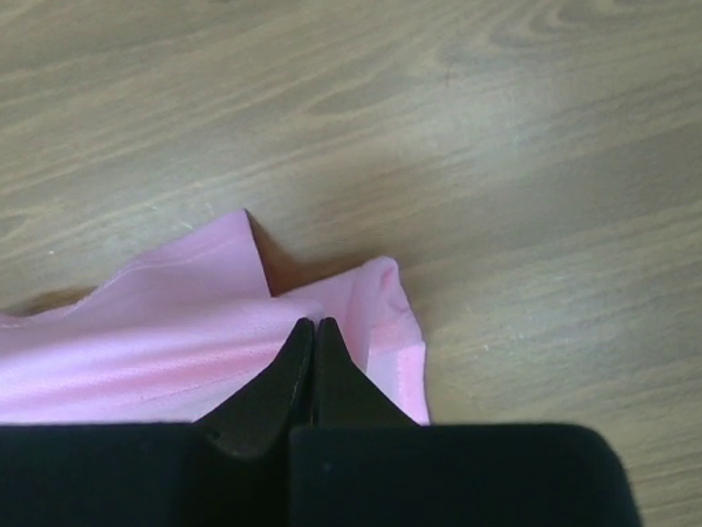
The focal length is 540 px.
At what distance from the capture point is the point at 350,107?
9.13 inches

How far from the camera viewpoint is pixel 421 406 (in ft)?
0.814

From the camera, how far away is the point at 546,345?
0.241 m

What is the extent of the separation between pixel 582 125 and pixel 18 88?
249mm

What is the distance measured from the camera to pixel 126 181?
0.244 m

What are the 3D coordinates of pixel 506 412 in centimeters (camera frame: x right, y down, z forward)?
(7.1, 6.8, 24.8)

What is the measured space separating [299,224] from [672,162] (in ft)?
0.521

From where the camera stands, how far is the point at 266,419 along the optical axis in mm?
82

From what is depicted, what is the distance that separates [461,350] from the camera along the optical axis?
0.245 metres

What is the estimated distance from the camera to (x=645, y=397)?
0.793 feet

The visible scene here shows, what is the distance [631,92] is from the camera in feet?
0.730

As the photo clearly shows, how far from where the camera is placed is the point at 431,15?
0.223 m

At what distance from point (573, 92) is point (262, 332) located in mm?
163

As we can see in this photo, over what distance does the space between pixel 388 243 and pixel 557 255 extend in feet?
0.238

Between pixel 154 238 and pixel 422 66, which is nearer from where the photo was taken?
pixel 422 66

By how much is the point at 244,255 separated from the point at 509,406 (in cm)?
13.7

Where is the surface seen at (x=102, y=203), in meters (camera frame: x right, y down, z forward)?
(-0.115, -0.028, 0.247)

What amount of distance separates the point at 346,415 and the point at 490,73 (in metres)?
0.185

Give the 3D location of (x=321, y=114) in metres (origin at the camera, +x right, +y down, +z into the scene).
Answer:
(-0.013, -0.064, 0.233)
